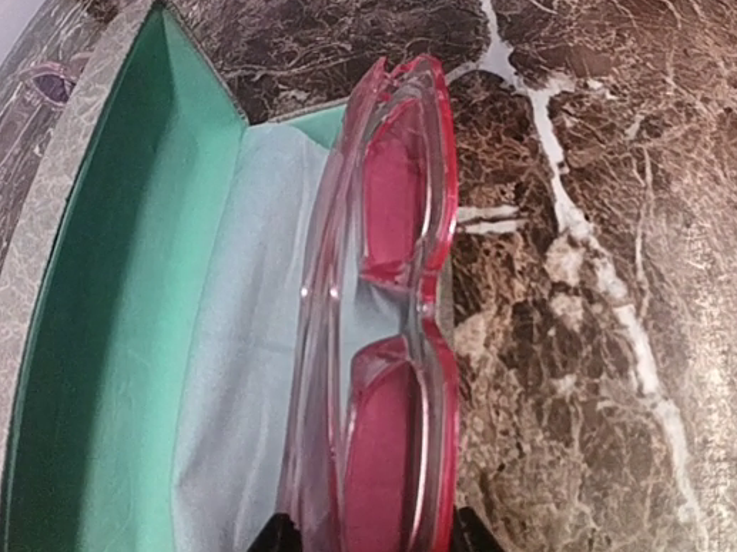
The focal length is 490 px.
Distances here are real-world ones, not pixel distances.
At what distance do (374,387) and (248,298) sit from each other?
1.85 inches

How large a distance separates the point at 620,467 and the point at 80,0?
2.001 ft

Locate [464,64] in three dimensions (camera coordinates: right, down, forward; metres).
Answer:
(0.036, -0.078, 0.168)

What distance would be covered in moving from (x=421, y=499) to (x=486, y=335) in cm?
4.8

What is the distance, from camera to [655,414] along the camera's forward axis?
10.3 centimetres

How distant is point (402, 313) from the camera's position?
117 millimetres

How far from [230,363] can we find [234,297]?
0.019 m

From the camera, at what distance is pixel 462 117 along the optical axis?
159 millimetres

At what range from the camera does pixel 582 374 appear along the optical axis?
11.4 cm

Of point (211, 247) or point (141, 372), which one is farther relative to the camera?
point (211, 247)

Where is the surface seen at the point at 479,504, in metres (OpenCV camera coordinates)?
(0.028, 0.057, 0.111)

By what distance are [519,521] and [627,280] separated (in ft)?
0.223

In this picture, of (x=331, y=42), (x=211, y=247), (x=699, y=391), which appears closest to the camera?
(x=699, y=391)

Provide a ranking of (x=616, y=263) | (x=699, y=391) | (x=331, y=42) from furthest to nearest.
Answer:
(x=331, y=42) → (x=616, y=263) → (x=699, y=391)

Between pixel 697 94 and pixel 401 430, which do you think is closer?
pixel 401 430

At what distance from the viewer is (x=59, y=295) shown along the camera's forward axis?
86 millimetres

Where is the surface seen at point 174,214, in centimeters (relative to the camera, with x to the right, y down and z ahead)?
(-5.9, -1.9, 14.1)

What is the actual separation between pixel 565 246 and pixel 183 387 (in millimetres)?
113

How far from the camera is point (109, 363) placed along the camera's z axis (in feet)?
0.367

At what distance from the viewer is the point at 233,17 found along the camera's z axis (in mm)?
247

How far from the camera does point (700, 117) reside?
12.6 centimetres

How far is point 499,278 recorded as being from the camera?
132mm

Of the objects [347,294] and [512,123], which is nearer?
[347,294]
